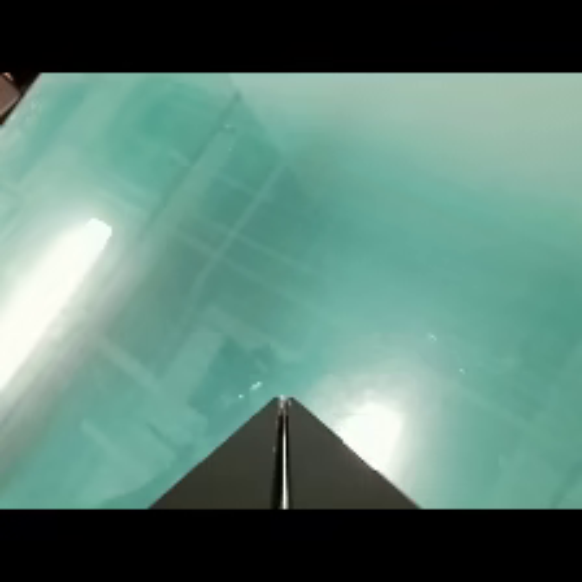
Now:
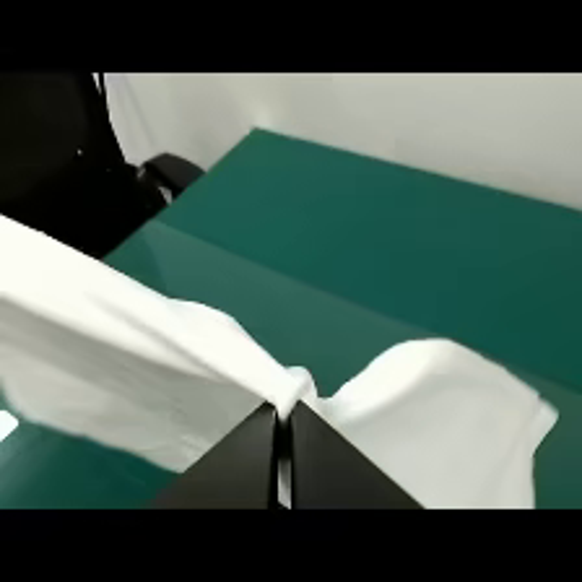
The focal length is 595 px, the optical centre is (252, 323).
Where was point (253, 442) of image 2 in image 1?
on the gripper
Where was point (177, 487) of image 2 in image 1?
on the gripper
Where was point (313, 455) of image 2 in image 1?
on the gripper
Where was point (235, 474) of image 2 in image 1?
on the gripper
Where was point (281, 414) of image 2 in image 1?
moved
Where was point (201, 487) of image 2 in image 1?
on the gripper
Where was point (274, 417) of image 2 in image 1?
on the gripper
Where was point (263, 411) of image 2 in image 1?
on the gripper
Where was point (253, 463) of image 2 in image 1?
on the gripper
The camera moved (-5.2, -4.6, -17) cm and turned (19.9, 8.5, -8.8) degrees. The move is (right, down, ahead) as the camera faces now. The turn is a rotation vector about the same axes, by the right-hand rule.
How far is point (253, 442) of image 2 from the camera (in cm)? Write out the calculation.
Match in image 1: it moves with the camera, so can't triangulate
Depth by eye ~ 13.4 cm
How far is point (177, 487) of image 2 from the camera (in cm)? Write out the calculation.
Match in image 1: it moves with the camera, so can't triangulate
Depth by eye ~ 11.2 cm
